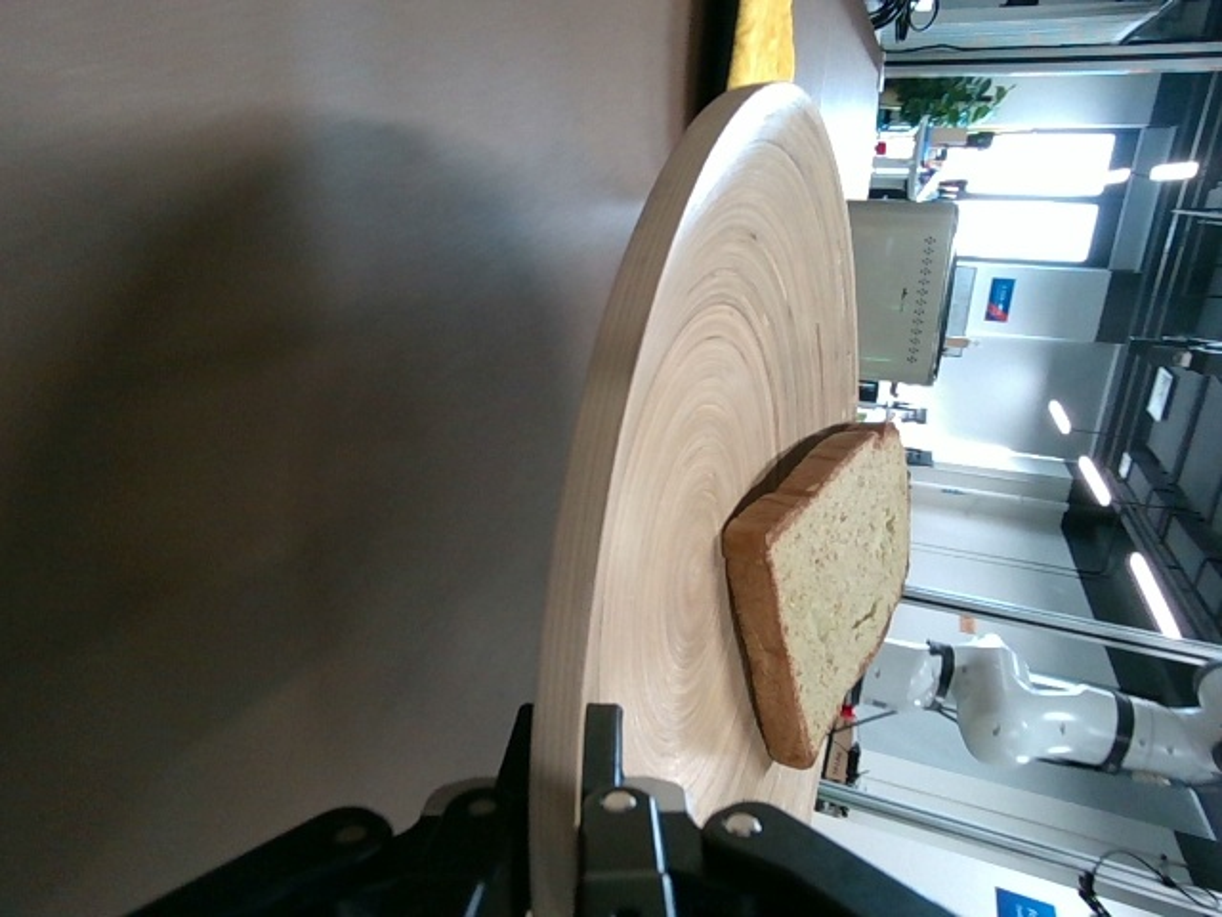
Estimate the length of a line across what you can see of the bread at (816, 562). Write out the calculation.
Real span ≈ 13.2 cm
Edges: (816, 446), (816, 759)
Span in pixels = 759 - 446 = 313 px
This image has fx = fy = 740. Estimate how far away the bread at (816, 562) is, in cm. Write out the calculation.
Depth = focal length * real span / span in pixels = 740 * 13.2 / 313 = 31.2 cm
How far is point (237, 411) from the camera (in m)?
0.17
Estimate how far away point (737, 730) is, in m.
0.29
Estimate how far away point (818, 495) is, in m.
0.29
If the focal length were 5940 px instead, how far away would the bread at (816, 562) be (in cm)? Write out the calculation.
Depth = focal length * real span / span in pixels = 5940 * 13.2 / 313 = 250.5 cm
